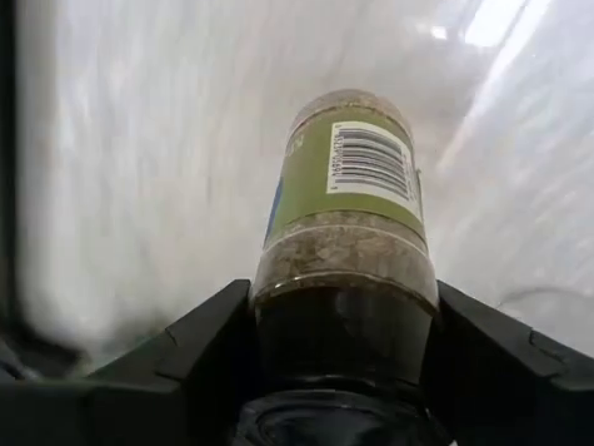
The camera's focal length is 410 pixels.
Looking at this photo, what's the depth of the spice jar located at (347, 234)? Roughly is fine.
8 cm
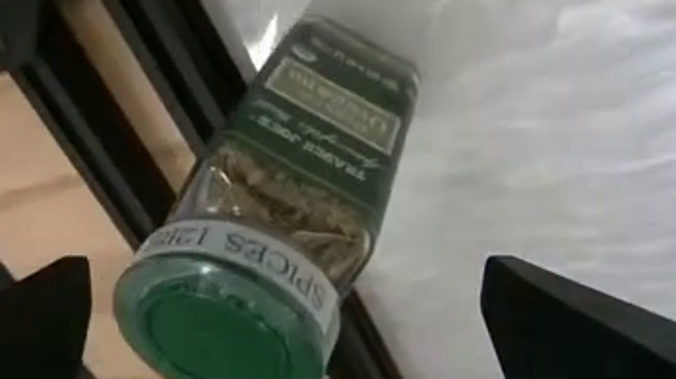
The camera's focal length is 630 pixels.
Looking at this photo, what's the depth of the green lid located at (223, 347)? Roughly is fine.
12 cm
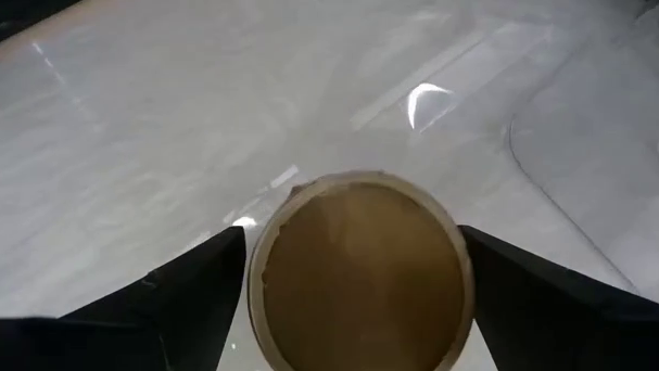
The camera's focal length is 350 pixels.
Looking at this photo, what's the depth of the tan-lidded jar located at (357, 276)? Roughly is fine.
9 cm
